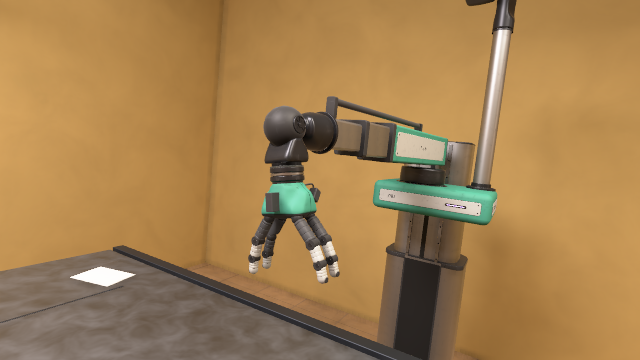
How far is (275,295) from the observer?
255.3 centimetres

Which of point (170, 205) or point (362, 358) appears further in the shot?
point (170, 205)

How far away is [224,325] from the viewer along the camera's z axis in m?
0.728

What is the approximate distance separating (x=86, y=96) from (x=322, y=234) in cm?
216.2

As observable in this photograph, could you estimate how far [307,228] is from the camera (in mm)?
552

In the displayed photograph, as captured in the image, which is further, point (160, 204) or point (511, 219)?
point (160, 204)

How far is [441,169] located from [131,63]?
2.168 metres

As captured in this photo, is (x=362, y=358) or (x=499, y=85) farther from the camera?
(x=499, y=85)

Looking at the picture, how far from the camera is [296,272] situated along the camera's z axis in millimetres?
2596

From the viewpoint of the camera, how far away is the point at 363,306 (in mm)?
2328

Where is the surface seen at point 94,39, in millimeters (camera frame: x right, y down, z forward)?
(-1372, -855, 2081)

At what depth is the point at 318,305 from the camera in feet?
8.065

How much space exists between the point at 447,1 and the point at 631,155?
1244 millimetres

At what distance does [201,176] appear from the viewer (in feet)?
9.599

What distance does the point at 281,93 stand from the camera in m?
2.620

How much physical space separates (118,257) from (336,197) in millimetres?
1545

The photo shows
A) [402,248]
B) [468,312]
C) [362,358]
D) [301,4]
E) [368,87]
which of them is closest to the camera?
[362,358]

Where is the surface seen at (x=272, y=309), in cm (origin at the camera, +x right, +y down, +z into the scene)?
(-11.1, 30.2, 79.8)

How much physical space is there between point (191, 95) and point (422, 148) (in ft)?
7.469

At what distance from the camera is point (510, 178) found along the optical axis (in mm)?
1872

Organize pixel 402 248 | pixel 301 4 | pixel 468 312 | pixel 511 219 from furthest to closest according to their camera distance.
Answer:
pixel 301 4 > pixel 468 312 > pixel 511 219 > pixel 402 248

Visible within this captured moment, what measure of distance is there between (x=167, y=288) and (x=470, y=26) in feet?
6.598

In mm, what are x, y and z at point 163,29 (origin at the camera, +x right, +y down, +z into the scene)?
(-1124, -1081, 2457)
